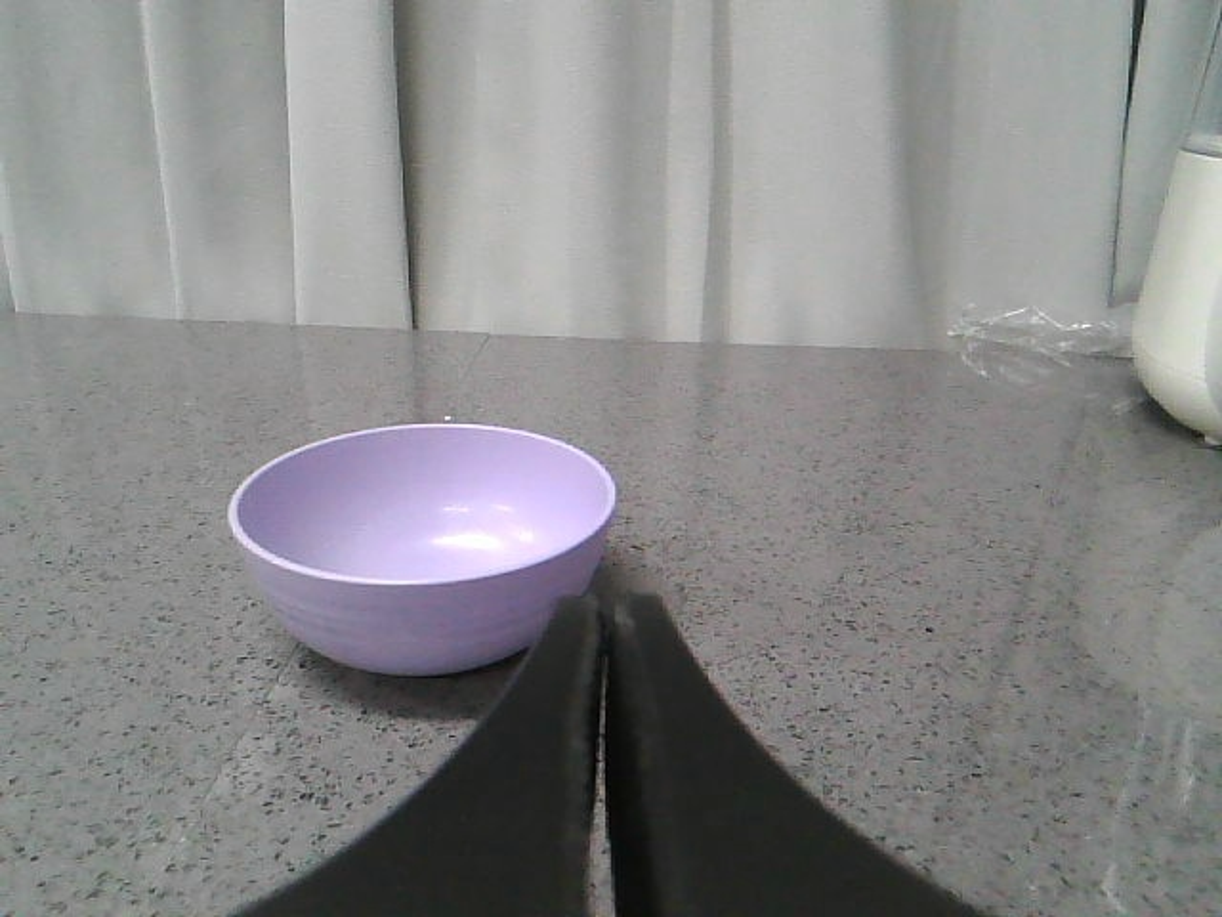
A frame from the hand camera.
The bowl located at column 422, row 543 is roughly 11.3cm across.
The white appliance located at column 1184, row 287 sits 54.9cm from the camera.
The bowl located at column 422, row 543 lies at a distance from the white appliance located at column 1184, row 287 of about 45.5cm.
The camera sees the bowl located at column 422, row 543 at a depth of 38.3cm.
